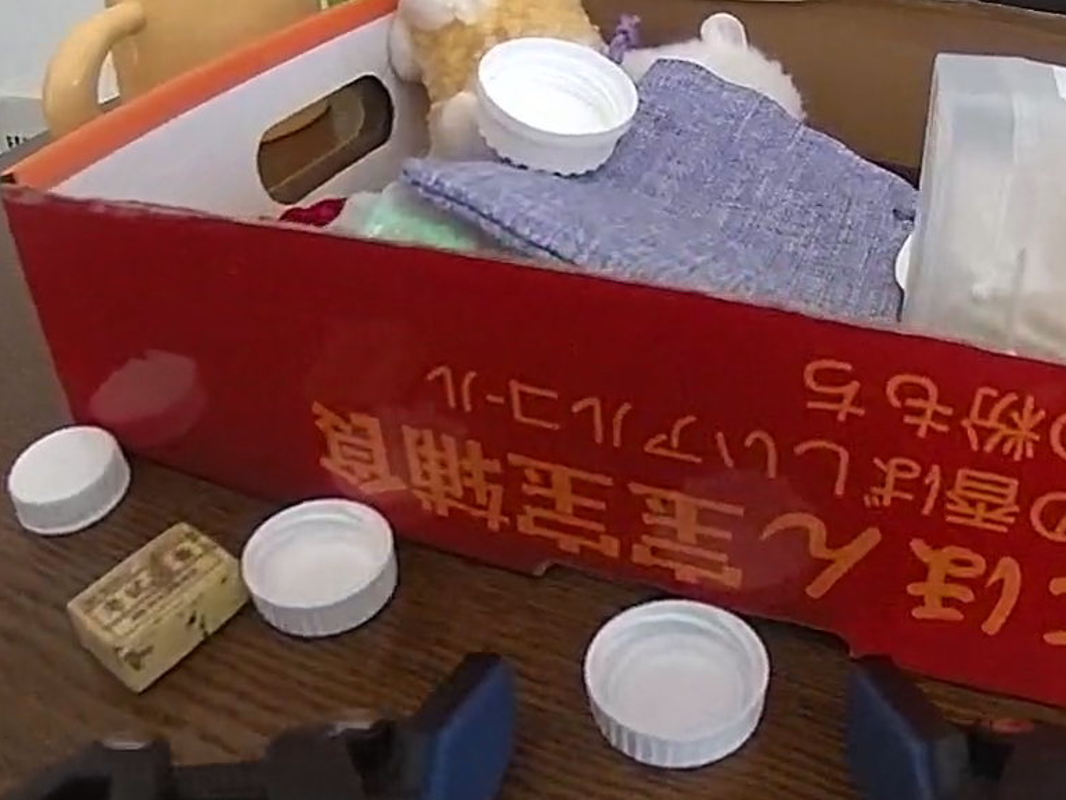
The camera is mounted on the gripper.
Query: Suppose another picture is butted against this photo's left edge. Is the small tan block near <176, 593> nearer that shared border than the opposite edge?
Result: yes
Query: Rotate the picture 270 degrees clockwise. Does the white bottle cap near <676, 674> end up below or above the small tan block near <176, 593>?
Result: above
